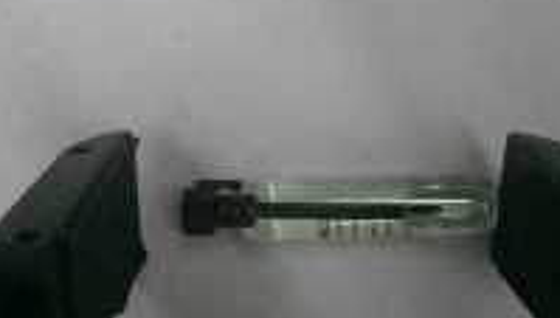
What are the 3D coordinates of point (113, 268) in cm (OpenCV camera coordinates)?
(-2.3, 1.5, 8.3)

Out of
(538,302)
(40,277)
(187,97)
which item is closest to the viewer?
(40,277)

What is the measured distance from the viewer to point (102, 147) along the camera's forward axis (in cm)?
8.8

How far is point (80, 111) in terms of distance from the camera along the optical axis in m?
0.107

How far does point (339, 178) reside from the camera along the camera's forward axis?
107 millimetres

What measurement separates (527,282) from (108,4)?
0.081m

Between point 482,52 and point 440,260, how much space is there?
37 mm

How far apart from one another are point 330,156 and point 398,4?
0.029 m

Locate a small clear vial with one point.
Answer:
[344,209]

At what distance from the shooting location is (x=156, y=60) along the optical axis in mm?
106

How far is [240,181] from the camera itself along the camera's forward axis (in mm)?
103

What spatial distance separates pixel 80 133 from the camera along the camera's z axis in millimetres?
107

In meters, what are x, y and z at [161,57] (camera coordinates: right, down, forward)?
(-0.021, -0.018, 0.106)

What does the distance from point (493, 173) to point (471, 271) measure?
0.018m

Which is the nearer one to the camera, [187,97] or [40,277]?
[40,277]

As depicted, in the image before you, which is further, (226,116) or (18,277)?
(226,116)

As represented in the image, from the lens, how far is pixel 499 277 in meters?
0.108

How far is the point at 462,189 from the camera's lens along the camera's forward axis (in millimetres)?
104
